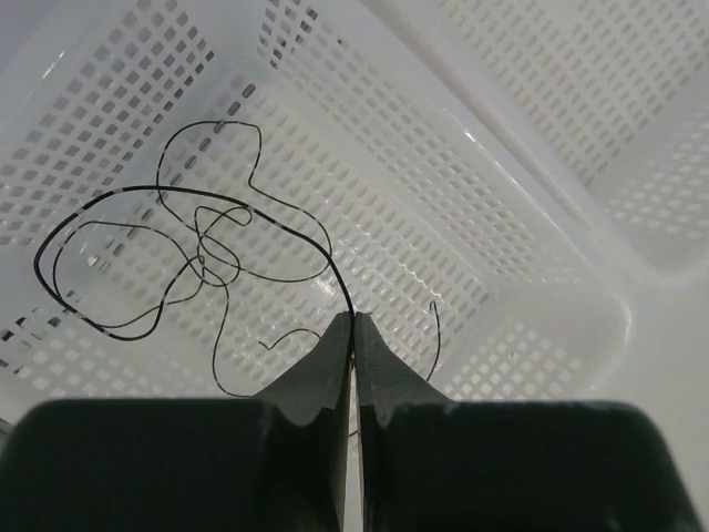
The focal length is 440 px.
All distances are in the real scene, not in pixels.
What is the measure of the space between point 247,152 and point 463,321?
0.214 metres

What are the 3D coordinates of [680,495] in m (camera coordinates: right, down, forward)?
(0.023, 0.014, 0.028)

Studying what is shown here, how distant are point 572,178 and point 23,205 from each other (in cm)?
30.5

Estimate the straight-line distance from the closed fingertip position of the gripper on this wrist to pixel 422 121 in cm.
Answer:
14.7

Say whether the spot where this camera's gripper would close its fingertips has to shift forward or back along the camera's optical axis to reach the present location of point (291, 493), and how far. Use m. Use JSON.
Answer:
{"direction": "back", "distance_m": 0.104}

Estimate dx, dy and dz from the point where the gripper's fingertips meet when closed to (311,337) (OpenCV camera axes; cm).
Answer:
(-2.1, 3.0, 18.7)

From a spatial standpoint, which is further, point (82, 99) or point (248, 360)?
point (248, 360)

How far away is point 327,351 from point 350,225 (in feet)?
0.741

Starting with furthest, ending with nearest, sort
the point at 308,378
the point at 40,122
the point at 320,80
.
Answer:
the point at 320,80, the point at 40,122, the point at 308,378

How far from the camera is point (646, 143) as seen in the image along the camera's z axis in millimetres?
337

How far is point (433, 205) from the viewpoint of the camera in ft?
1.023

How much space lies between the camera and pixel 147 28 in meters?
0.221

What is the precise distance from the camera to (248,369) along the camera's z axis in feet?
1.097

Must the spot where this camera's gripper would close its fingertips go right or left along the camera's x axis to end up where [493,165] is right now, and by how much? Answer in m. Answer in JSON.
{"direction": "right", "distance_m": 0.085}

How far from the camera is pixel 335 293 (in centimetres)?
33.2

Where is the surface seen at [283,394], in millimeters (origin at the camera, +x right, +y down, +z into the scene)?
(-11, 22, 80)

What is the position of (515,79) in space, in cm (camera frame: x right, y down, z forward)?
(13.3, -14.9, 32.0)

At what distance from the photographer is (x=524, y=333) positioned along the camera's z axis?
317mm

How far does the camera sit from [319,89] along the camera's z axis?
0.917 ft

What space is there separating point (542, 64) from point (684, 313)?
0.219 metres

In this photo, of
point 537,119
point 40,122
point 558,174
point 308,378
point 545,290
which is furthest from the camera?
point 537,119

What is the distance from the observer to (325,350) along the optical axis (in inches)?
4.21

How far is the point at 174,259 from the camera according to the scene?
313 millimetres

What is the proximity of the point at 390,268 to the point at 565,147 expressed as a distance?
6.77 inches

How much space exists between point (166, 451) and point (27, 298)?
29.4 cm

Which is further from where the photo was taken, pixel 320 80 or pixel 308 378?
pixel 320 80
